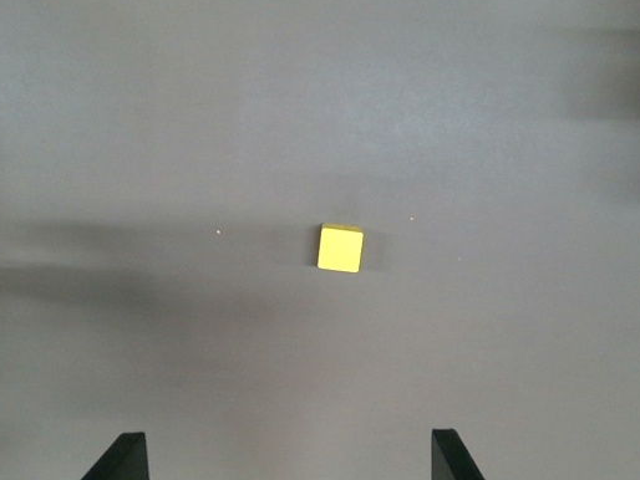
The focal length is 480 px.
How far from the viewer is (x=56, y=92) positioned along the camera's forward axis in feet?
1.941

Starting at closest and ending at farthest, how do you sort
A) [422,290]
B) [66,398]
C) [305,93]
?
[305,93]
[422,290]
[66,398]

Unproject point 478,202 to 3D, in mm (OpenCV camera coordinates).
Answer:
(197, -47, 600)

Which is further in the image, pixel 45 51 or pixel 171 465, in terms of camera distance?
pixel 171 465

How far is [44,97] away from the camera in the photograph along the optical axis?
1.947 feet

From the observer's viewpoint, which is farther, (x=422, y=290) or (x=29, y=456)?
(x=29, y=456)

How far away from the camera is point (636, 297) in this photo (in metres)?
0.615

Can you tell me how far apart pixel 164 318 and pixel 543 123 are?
0.538m

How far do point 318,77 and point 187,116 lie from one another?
6.49 inches

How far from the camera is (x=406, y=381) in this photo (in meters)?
0.645

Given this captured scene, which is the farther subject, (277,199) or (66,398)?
(66,398)

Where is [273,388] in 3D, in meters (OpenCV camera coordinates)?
(-0.064, 0.205, 0.653)

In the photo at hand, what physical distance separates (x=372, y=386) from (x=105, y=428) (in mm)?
386

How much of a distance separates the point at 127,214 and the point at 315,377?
0.326 meters

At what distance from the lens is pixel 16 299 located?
64.1 cm

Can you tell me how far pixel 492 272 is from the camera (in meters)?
0.615

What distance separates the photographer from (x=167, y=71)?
0.584 meters

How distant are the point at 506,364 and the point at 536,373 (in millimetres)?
43

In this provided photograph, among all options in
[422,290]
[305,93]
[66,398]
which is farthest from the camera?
[66,398]

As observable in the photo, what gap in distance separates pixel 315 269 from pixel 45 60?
16.26 inches

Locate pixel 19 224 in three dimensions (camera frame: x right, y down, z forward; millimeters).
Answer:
(-389, -20, 622)

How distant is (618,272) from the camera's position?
0.610 metres

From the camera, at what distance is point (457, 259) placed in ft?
2.013
